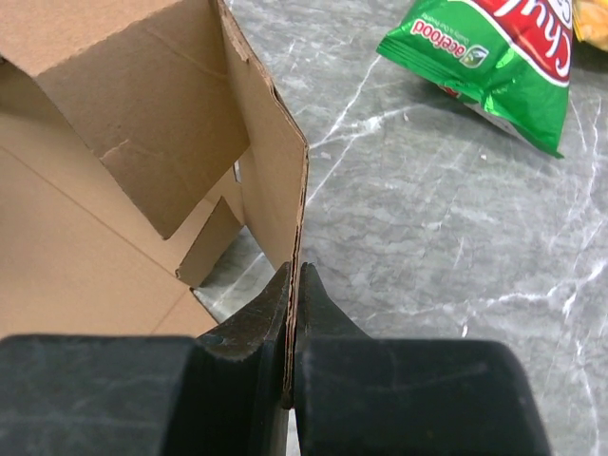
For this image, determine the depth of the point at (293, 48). around 34.6 cm
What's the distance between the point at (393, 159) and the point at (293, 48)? around 14.1 cm
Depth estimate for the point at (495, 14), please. around 25.6 cm
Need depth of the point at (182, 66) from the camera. around 12.3 cm
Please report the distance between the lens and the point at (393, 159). around 31.9 cm
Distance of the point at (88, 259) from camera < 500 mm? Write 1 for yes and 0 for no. 1
